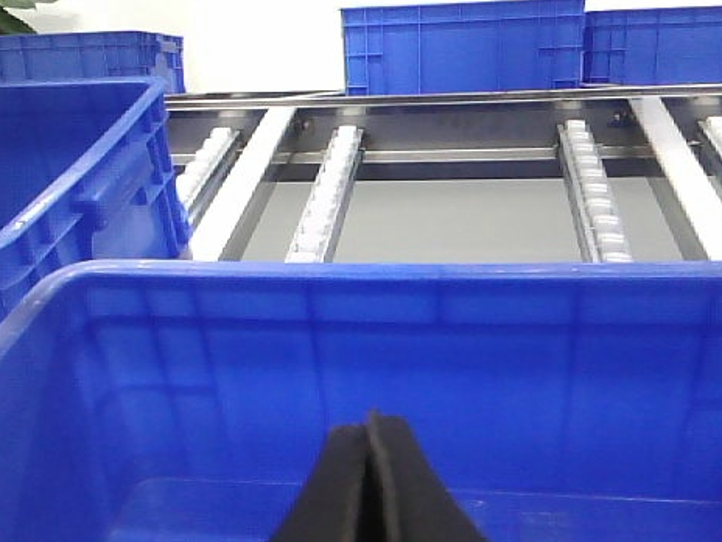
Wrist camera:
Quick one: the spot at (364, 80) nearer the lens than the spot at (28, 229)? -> no
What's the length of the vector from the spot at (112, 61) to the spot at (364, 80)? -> ~74.7 cm
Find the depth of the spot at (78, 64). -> ~181.3 cm
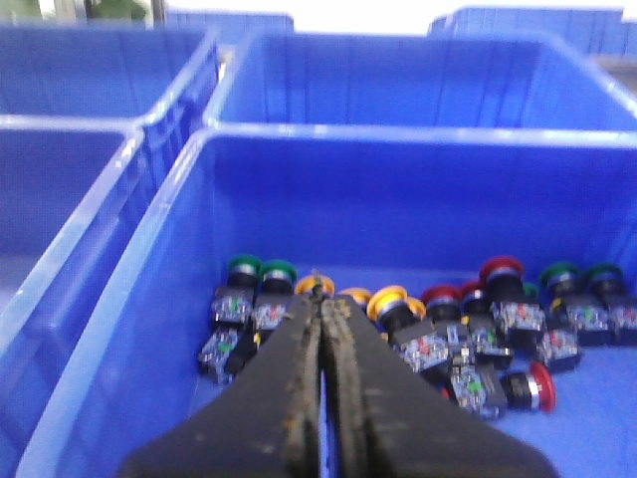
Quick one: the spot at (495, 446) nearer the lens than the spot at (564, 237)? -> yes
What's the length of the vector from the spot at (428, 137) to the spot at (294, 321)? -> ~34.3 cm
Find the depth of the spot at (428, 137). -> ~42.3 cm
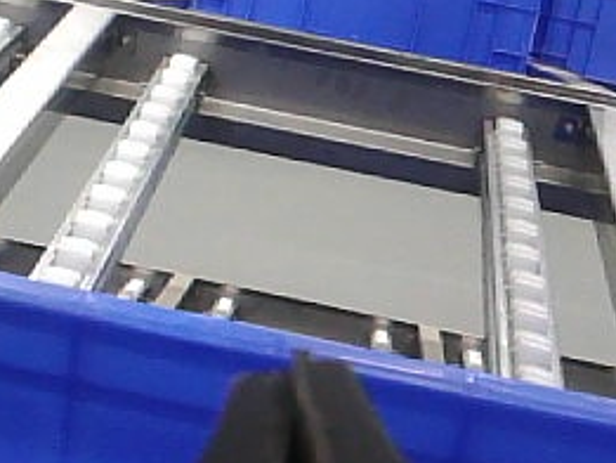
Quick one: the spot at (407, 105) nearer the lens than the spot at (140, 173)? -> no
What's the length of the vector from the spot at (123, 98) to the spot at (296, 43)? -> ~16.7 cm
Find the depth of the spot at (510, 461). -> ~41.5 cm
